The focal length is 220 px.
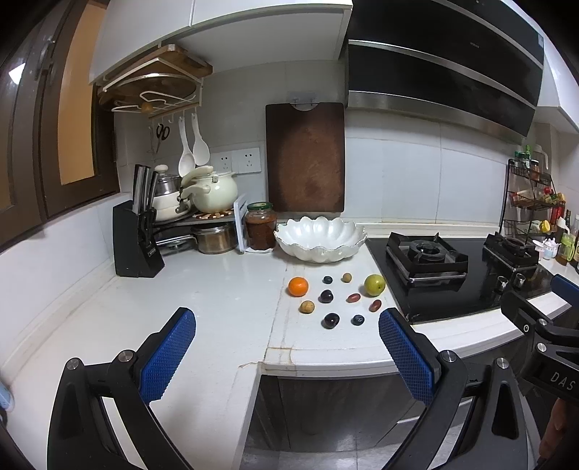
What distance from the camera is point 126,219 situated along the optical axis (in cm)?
50.7

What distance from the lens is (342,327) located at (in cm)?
38.5

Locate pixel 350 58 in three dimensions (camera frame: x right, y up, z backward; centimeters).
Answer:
(18.3, 53.4, -44.8)

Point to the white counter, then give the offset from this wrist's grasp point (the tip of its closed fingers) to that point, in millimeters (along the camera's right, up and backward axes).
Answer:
(224,300), offset (-140, -91, -352)

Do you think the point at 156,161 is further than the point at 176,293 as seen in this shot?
Yes

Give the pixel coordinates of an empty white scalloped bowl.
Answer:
[320,240]

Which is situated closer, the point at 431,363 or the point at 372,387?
the point at 431,363

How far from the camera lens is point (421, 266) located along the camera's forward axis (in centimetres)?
47.8

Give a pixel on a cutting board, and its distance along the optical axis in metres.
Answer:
(306, 159), 0.717 metres

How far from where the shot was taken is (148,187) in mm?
525

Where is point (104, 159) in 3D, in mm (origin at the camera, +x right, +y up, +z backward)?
(-678, 318, -573)

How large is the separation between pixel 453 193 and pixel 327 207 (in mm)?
553

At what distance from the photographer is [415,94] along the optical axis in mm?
490

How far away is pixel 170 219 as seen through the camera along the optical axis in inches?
26.12

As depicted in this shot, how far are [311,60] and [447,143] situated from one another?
60.2 centimetres

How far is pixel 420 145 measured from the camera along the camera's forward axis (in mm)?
665

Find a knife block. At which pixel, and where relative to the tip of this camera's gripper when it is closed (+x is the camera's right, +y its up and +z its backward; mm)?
[136, 239], offset (-426, 52, -397)

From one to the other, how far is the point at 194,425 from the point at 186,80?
75.3 centimetres

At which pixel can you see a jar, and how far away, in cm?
(261, 226), 68.6 cm

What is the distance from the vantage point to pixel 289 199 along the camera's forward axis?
2.549 feet

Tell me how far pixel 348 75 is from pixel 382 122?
0.766ft

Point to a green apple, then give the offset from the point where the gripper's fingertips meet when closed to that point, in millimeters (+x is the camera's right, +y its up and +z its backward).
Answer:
(375, 285), offset (190, -51, -317)
